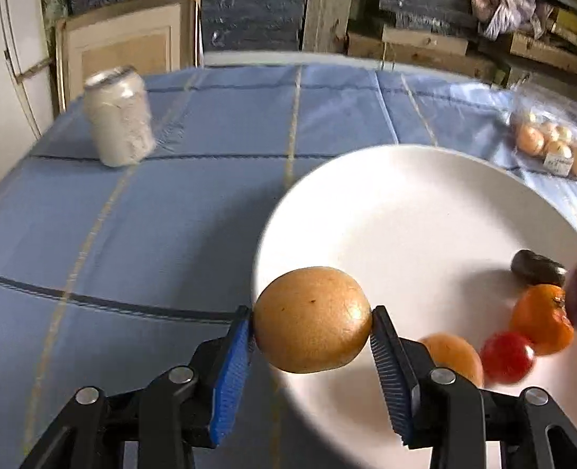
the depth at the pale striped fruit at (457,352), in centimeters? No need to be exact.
13 centimeters
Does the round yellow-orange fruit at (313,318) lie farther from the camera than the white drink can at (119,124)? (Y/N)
N
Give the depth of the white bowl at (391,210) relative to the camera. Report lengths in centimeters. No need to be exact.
24 centimeters
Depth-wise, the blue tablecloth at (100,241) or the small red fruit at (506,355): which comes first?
the small red fruit
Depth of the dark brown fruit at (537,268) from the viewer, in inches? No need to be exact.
7 inches
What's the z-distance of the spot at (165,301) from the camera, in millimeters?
197 millimeters
